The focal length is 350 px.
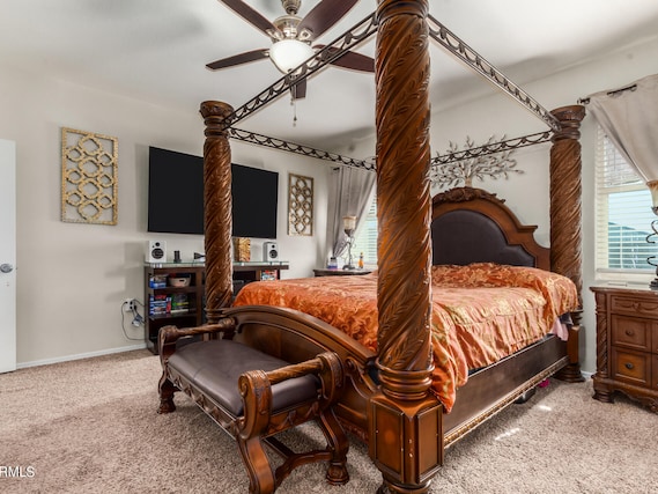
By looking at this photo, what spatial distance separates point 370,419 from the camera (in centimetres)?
148

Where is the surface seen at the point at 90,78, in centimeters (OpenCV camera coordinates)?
(-233, -165, 339)

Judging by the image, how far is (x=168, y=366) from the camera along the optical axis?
7.10ft

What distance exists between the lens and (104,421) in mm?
2168

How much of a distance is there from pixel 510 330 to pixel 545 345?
0.72m

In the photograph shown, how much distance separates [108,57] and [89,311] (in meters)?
2.46

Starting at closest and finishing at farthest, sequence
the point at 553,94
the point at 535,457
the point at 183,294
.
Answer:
1. the point at 535,457
2. the point at 553,94
3. the point at 183,294

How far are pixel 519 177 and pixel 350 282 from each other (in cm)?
211

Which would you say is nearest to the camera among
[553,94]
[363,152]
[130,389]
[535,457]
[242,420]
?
[242,420]

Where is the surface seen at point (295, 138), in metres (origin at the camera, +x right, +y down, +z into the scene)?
(-0.51, -1.64, 5.27)

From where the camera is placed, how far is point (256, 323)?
2.36 m

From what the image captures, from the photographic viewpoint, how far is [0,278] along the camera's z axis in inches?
119

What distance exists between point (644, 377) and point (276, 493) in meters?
2.46

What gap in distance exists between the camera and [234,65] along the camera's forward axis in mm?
2406

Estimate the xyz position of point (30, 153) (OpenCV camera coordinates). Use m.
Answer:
(-2.83, -0.89, 3.29)

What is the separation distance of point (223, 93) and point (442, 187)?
105 inches

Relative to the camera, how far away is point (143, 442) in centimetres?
193

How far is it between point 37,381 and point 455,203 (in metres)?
4.16

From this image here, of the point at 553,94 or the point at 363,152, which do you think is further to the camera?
the point at 363,152

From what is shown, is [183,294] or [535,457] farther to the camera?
[183,294]

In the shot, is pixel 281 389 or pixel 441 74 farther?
pixel 441 74

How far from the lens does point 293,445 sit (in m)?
1.92

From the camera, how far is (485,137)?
3.79m
